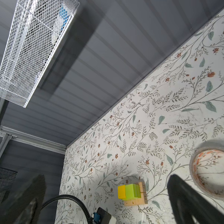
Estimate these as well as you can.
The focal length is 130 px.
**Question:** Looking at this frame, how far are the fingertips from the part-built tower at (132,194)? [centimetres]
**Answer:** 29.8cm

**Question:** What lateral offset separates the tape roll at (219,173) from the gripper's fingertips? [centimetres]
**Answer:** 23.1cm to the right

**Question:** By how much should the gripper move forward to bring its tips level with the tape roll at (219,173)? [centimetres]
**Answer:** 10.9cm

